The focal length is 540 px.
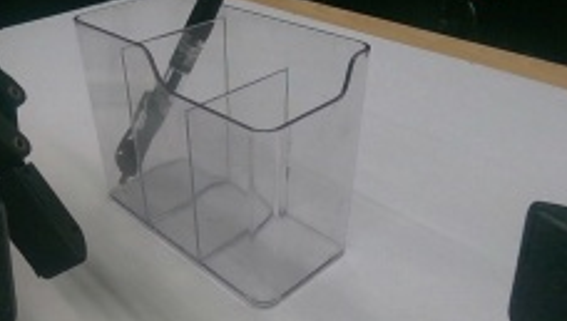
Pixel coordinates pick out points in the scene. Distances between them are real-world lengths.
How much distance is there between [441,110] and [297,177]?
0.739 feet

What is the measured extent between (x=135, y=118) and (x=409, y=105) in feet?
0.75

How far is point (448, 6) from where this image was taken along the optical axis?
2027 millimetres

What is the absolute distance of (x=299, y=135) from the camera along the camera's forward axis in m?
0.20

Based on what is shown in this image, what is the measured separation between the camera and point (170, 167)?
0.23 m

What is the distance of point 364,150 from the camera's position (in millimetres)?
350

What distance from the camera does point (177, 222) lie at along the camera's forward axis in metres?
0.25

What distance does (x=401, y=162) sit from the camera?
0.34 m

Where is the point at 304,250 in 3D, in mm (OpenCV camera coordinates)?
(8, 39, 234)

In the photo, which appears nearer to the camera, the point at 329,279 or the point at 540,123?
the point at 329,279

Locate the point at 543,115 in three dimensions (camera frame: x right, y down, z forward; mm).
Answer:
(173, -30, 396)

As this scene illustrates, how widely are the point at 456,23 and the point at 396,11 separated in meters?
0.37

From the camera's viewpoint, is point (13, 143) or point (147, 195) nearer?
point (13, 143)

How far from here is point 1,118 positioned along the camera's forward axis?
179mm

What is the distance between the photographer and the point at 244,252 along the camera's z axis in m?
0.22

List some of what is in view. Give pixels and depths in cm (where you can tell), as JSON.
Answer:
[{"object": "black pen", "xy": [180, 58], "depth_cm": 25.5}, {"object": "clear plastic holder", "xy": [237, 160]}]

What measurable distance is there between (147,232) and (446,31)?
6.387ft

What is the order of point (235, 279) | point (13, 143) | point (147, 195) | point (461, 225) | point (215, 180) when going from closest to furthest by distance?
1. point (13, 143)
2. point (215, 180)
3. point (235, 279)
4. point (147, 195)
5. point (461, 225)
